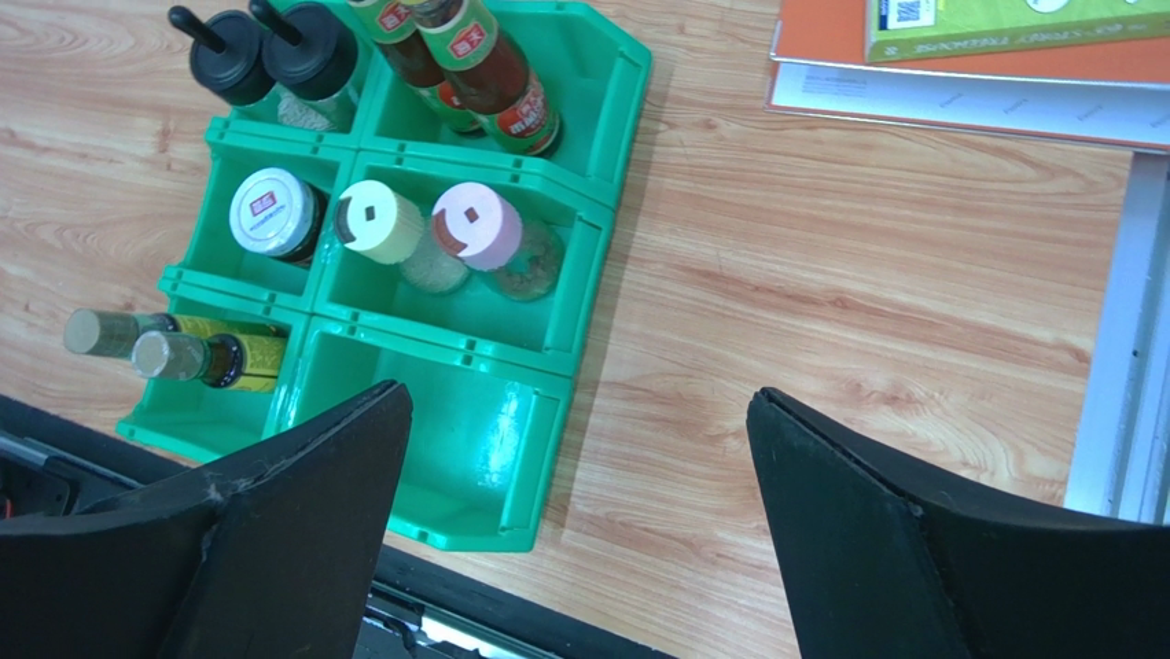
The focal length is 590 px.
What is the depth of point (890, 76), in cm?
40.5
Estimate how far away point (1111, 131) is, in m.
0.367
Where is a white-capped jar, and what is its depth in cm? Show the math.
Location: (278, 205)
Edges: (232, 199), (320, 226)
Size in pixels = √((320 - 232)² + (226 - 199)²) = 92 px
Physical size ≈ 6.6 cm
Distance = focal length · physical size / size in pixels = 590 · 6.6 / 92 = 42.3 cm
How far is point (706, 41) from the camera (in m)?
0.447
